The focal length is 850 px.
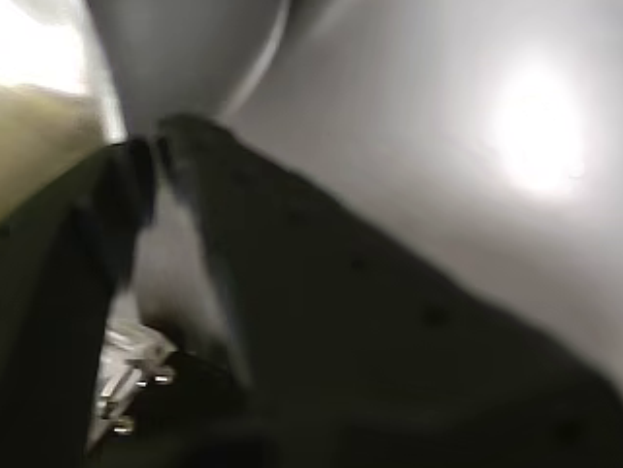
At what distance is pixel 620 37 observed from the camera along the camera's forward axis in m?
0.201

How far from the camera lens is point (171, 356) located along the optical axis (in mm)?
372

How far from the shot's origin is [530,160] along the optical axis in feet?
0.783

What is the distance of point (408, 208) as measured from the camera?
274 millimetres

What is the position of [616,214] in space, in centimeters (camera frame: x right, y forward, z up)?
(9.1, 23.3, 0.6)

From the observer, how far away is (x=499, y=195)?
252 millimetres

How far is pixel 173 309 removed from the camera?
37.9cm

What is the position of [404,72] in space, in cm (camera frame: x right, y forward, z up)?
(2.8, 24.3, 4.7)

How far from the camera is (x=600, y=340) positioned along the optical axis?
264 mm

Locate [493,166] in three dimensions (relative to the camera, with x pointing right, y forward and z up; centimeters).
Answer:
(5.5, 24.7, 2.0)

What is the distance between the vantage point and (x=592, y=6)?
7.87 inches

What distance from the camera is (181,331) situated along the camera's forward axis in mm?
387

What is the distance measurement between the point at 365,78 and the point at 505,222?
0.062 meters

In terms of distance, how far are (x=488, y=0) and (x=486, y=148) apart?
4.8 centimetres
